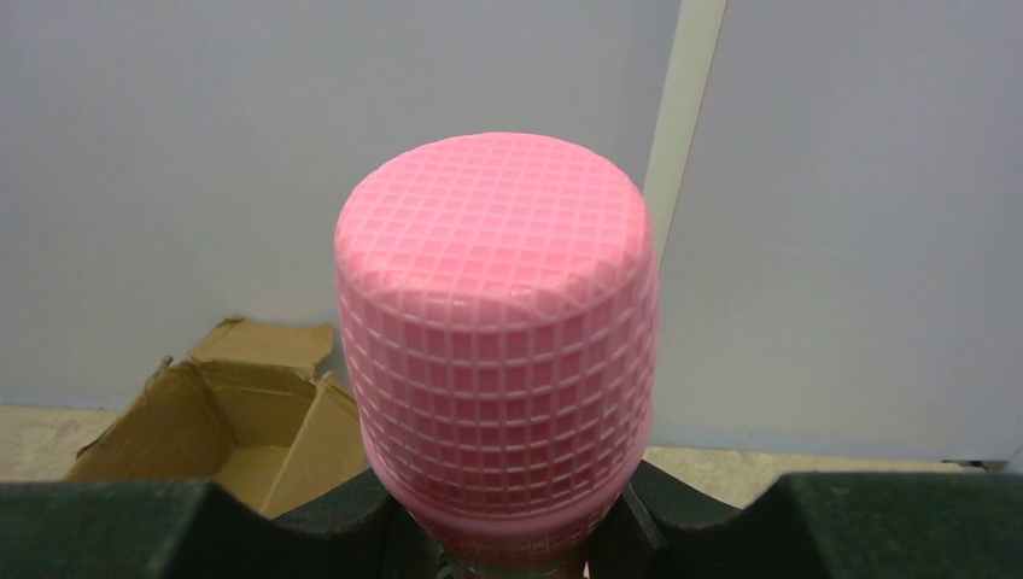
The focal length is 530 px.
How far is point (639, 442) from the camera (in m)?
0.08
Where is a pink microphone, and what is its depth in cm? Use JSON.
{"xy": [501, 339], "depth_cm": 5.5}
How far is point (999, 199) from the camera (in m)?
0.38
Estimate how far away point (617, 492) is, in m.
0.08
